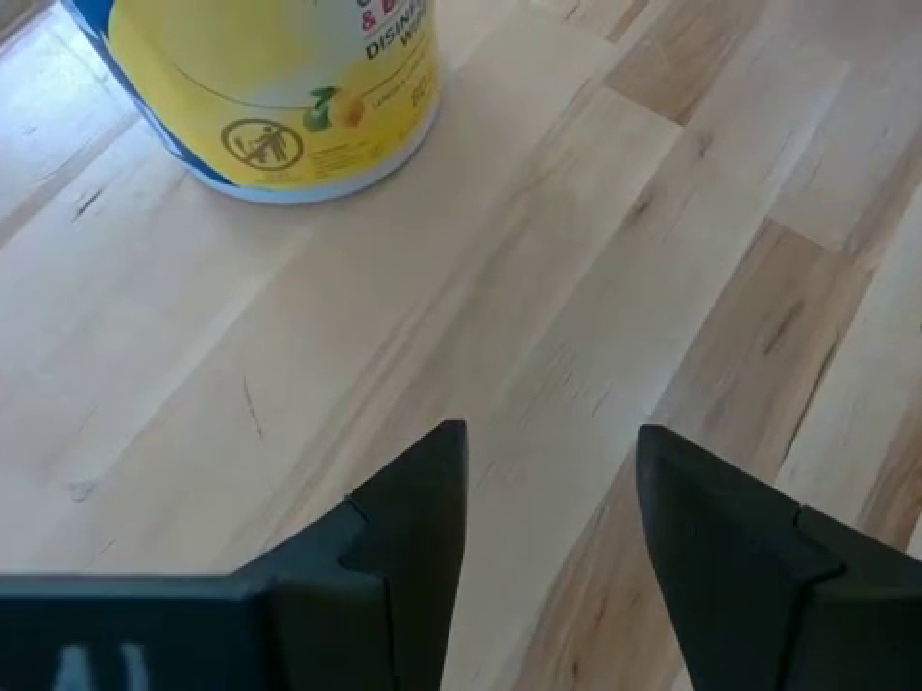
the yellow label lateral offset ... Left 8 centimeters
the yellow label depth from viewpoint ... 17 centimeters
